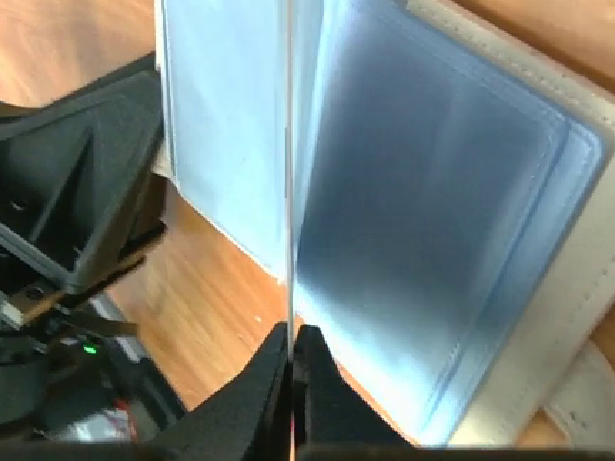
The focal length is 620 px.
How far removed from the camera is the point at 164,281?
1.047ft

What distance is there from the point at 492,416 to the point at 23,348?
0.224 m

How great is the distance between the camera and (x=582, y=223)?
0.098 m

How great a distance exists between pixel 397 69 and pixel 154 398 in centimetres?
36.0

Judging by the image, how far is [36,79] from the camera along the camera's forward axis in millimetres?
411

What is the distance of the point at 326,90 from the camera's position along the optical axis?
0.139 metres

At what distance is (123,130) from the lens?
213 mm

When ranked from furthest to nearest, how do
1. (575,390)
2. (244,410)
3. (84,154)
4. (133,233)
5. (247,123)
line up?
1. (133,233)
2. (84,154)
3. (247,123)
4. (575,390)
5. (244,410)

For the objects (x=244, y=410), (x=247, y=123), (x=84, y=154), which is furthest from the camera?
(x=84, y=154)

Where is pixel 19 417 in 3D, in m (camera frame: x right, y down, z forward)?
(-0.146, 0.095, 0.309)

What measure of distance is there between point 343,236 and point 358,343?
0.095ft

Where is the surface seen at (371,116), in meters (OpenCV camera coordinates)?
(0.014, -0.024, 0.130)

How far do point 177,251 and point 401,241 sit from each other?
0.173 m

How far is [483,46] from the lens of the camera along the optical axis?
104mm

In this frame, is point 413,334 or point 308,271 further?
point 308,271

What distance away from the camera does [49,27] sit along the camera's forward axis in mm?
341

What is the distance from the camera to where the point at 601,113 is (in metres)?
0.091

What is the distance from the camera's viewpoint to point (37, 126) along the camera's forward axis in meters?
0.222

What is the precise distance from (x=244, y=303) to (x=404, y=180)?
12.6cm

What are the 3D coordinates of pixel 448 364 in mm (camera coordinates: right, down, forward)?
(31, 29, 131)

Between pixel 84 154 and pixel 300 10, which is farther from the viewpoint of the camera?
pixel 84 154

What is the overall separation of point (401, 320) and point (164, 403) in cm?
31.8

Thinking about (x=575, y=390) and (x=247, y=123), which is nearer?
(x=575, y=390)
